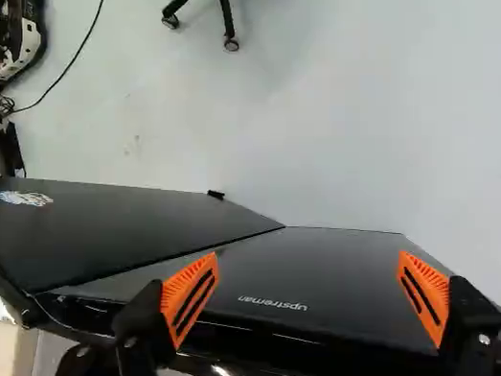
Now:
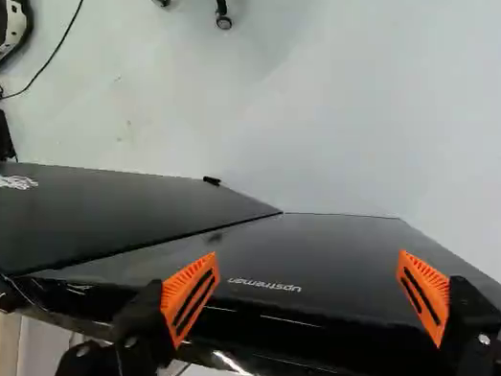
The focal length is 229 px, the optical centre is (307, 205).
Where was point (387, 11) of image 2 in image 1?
[387, 35]
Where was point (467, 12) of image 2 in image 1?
[464, 37]
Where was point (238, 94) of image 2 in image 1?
[243, 112]
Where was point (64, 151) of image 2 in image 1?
[72, 163]
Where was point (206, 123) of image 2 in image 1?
[211, 139]
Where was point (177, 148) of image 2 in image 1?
[183, 162]
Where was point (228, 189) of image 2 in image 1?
[232, 203]
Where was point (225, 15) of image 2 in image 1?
[233, 38]
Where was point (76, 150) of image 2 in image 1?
[83, 162]
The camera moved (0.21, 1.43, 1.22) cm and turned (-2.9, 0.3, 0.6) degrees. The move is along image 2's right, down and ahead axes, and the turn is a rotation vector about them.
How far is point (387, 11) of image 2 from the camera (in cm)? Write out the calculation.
In image 1: (387, 35)
Lens distortion: small
Corrected for the turn = (387, 35) rotated by (2.9, -0.3, -0.6) degrees = (387, 16)
Disparity in y = 16 − 11 = 5 px, too small to triangulate
Estimated depth ≈ 86.4 cm
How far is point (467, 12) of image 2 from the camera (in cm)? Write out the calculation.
In image 1: (464, 37)
Lens distortion: small
Corrected for the turn = (464, 37) rotated by (2.9, -0.3, -0.6) degrees = (467, 17)
Disparity in y = 17 − 12 = 5 px, too small to triangulate
Estimated depth ≈ 80.3 cm
